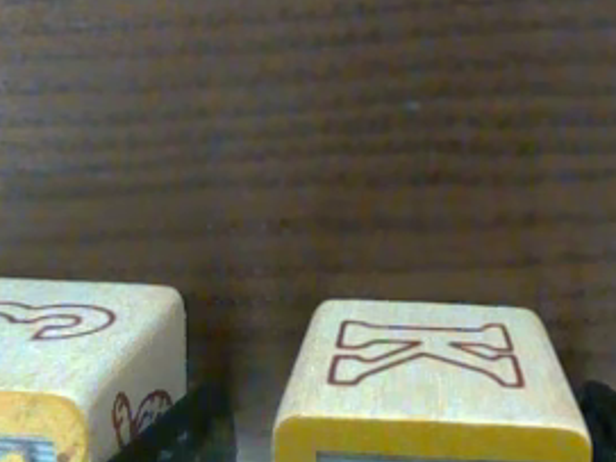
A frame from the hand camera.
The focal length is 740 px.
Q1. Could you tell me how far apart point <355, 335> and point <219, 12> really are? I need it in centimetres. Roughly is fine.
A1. The distance from point <355, 335> to point <219, 12> is 4 centimeters.

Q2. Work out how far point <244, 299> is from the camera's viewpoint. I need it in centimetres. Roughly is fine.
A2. As far as I can tell, point <244, 299> is 10 centimeters from the camera.

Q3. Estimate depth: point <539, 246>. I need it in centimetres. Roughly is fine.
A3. From where the picture was taken, point <539, 246> is about 9 centimeters away.

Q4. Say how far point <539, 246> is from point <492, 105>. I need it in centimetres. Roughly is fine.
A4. A straight line from point <539, 246> to point <492, 105> would be 2 centimeters long.

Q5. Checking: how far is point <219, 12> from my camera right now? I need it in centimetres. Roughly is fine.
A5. Seen from the camera, point <219, 12> lies at a depth of 9 centimeters.

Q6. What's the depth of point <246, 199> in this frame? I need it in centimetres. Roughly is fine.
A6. Point <246, 199> lies at roughly 10 centimeters from the camera.

